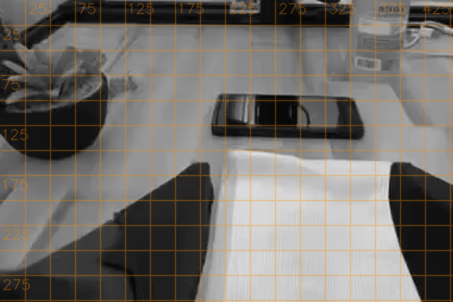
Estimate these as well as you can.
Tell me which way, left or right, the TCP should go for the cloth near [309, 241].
right
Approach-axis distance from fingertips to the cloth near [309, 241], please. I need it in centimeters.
16.1
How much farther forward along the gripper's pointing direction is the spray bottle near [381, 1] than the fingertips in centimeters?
40.4
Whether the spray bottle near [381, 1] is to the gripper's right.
yep
